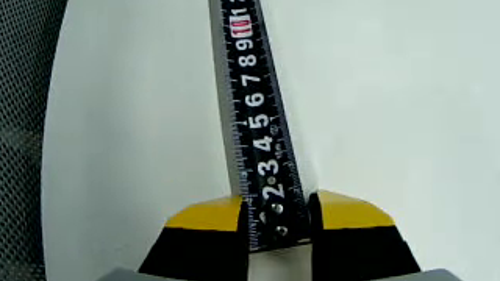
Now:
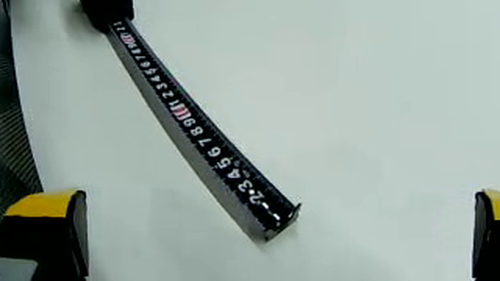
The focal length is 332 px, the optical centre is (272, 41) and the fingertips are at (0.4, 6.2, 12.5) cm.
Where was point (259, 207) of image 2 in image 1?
[267, 208]
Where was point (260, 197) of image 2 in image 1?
[278, 194]
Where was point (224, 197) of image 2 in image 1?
[236, 166]
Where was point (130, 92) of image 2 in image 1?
out of view
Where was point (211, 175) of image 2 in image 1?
[233, 133]
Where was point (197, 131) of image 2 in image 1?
[247, 62]
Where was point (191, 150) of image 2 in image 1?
[225, 85]
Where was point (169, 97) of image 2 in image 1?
[236, 2]
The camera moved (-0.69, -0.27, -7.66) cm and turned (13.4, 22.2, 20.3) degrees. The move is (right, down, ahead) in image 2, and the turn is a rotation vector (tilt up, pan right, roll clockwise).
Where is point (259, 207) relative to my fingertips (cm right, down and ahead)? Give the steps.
Same point in image 1: (267, 208)
Lens distortion: large, but it mostly cancels out here
Without the rotation = (267, 208) rotated by (-13.4, -22.2, -20.3) degrees = (212, 346)
Shift in y = 346 - 207 = 139 px
Pixels from centre = 346 - 41 = 305 px
Depth = (focal length * move down - pixels from centre * move ahead) / shift = (332 * (-0.27) - 305 * (-7.66)) / 139 = (-89.64 - (-2336.3)) / 139 = 2246.66 / 139 = 16.2 cm
Right of the camera ≈ -0.7 cm
Down from the camera ≈ 8.9 cm
From the fingertips = (right, down, depth) - fingertips = (-0.7, 8.9, 16.2) - (0.4, 6.2, 12.5) = (-1.1, 2.7, 3.7) cm
If I closed now, would that point be between the fingertips? no
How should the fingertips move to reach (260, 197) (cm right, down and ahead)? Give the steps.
Same point in image 1: (278, 194)
Lens distortion: large, but it mostly cancels out here
Without the rotation = (278, 194) rotated by (-13.4, -22.2, -20.3) degrees = (218, 320)
Shift in y = 320 - 197 = 123 px
Pixels from centre = 320 - 41 = 279 px
Depth = (focal length * move down - pixels from centre * move ahead) / shift = (332 * (-0.27) - 279 * (-7.66)) / 123 = (-89.64 - (-2137.14)) / 123 = 2047.5 / 123 = 16.6 cm
Right of the camera ≈ -0.7 cm
Down from the camera ≈ 8.4 cm
From the fingertips = (right, down, depth) - fingertips = (-0.7, 8.4, 16.6) - (0.4, 6.2, 12.5) = (-1.1, 2.2, 4.1) cm
If I closed now, would that point be between the fingertips? no
